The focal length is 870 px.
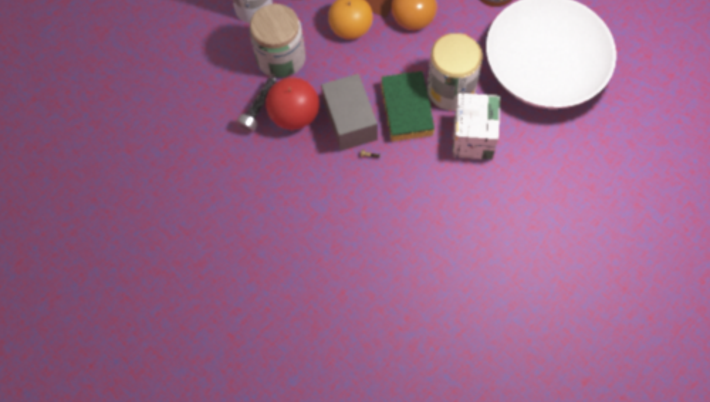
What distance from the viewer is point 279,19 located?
4.176ft

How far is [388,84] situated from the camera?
1308 mm

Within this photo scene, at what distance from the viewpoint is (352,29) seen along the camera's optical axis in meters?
1.325

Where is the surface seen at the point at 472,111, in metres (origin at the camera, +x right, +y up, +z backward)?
(0.168, 0.128, -1.236)

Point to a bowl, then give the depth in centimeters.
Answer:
(551, 51), 134.7 centimeters

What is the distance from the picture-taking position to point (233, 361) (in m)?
1.191

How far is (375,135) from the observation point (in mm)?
1287

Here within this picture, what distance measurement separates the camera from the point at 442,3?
1.391 meters

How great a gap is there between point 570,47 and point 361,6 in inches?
13.17

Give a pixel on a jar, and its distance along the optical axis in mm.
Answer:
(277, 40), 1259 mm

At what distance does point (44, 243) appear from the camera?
1262 millimetres

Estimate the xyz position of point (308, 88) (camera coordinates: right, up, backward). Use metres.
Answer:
(-0.067, 0.164, -1.270)

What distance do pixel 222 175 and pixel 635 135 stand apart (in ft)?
2.038

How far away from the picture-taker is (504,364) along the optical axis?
1175 millimetres
